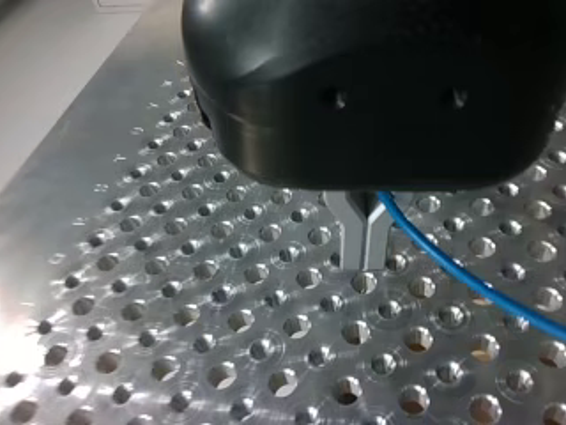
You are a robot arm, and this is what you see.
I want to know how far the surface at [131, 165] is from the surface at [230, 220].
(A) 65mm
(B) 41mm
(A)

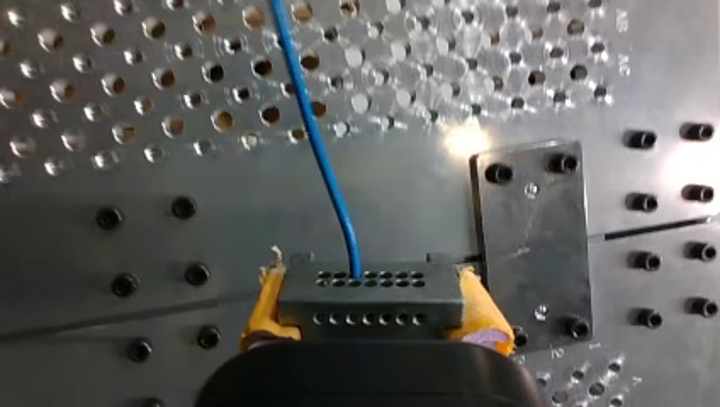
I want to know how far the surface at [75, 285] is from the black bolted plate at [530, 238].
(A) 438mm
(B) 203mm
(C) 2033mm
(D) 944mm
(B)

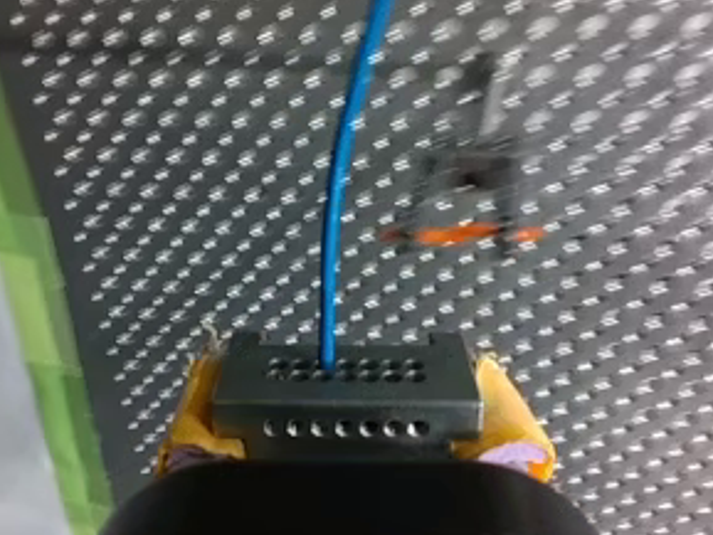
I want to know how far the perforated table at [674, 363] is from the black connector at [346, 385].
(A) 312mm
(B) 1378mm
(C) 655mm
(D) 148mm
(A)

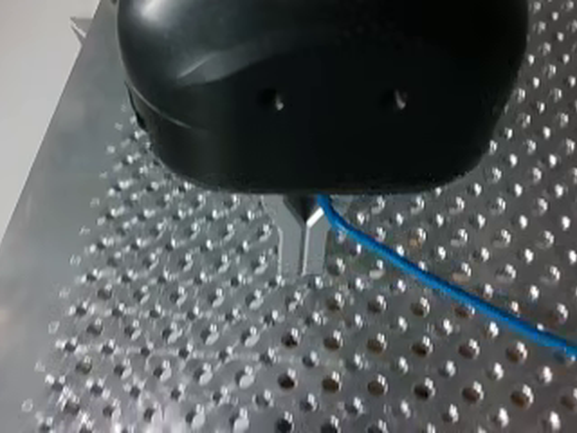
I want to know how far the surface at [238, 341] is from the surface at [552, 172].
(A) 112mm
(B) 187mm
(B)

